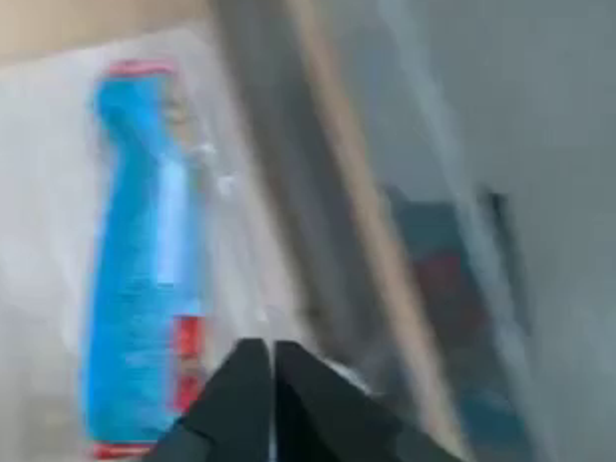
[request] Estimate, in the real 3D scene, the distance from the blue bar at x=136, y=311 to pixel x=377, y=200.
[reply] 9 centimetres
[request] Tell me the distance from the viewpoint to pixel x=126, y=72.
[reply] 20 centimetres
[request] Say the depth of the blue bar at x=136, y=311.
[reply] 19 centimetres
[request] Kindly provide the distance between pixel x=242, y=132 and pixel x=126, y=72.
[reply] 4 centimetres
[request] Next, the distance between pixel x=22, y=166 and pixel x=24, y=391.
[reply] 8 centimetres
